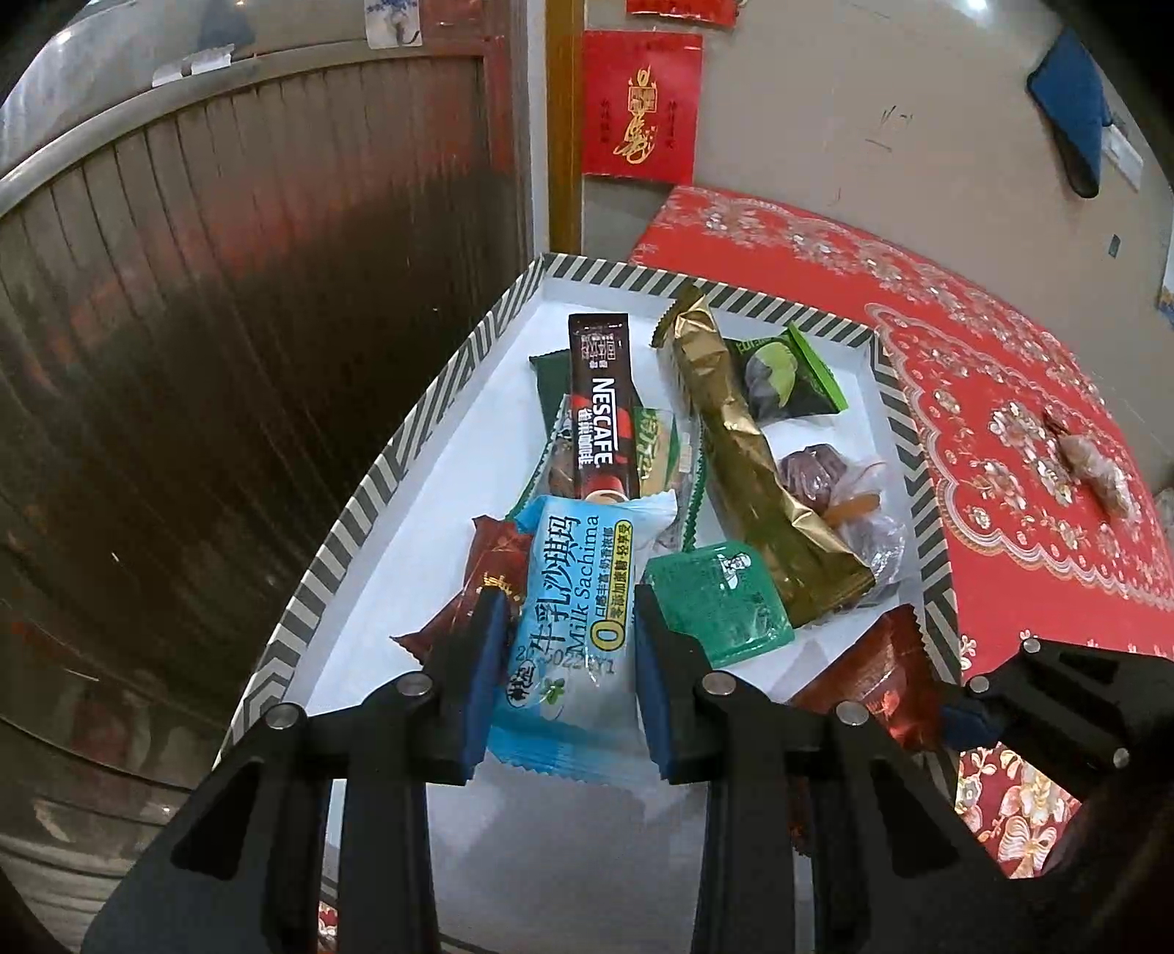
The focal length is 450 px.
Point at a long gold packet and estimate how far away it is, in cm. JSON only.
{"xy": [748, 470], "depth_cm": 16.3}
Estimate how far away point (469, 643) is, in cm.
9.3
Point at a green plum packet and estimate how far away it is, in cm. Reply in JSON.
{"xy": [792, 375], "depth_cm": 20.5}
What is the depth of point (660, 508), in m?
0.129
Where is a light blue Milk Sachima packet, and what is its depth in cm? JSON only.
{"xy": [575, 631], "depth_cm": 10.4}
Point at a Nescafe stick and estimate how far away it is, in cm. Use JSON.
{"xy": [602, 410], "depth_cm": 16.5}
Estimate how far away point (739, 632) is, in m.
0.135
